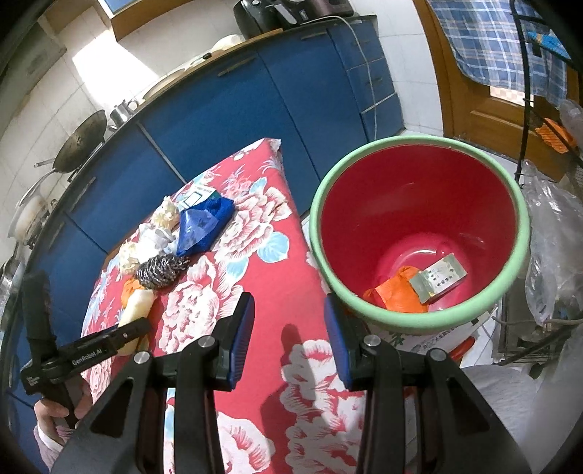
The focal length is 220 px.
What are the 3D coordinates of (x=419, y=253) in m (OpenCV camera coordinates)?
(0.260, 0.023, 0.396)

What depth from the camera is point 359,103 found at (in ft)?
3.013

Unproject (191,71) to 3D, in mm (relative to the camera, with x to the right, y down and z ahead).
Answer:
(-302, -527, 492)

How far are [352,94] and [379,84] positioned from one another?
0.848ft

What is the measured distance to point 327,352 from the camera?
13.0 cm

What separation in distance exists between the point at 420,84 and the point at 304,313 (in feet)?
4.493

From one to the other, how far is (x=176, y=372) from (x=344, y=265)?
296 millimetres

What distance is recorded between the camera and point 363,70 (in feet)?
2.732

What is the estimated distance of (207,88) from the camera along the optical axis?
56.3 cm

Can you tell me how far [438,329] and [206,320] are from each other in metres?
0.203

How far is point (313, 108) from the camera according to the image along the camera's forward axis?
809mm

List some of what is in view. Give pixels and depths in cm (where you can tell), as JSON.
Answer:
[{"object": "red bin", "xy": [510, 218]}, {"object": "orange wad", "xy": [395, 295], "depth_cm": 37.1}, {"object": "small box", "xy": [439, 278], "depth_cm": 33.1}]

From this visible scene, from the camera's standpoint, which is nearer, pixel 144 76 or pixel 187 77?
pixel 187 77

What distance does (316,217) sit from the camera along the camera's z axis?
256 millimetres

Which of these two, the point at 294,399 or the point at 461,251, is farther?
the point at 461,251

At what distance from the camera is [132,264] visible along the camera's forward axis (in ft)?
0.976

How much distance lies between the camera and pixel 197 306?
0.689 feet

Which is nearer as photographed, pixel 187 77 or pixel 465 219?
pixel 465 219
